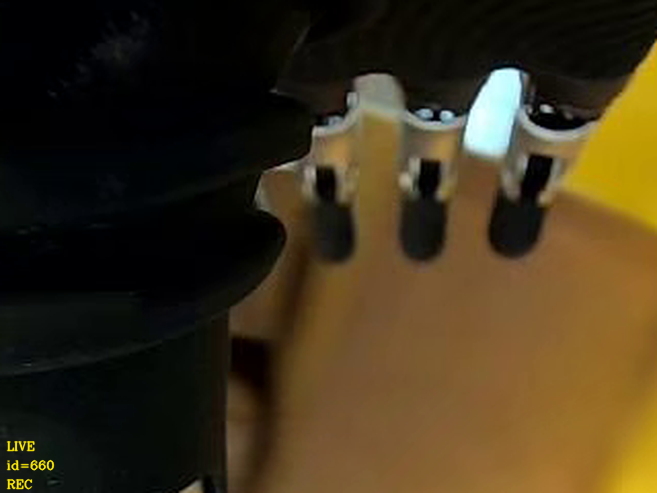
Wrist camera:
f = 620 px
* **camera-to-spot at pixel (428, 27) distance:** 9 centimeters
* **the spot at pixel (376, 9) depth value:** 8 centimeters
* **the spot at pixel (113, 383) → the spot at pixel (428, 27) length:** 6 centimeters
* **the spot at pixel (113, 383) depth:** 6 centimeters
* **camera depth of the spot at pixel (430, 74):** 10 centimeters
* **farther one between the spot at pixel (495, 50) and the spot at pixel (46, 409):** the spot at pixel (495, 50)
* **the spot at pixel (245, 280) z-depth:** 6 centimeters
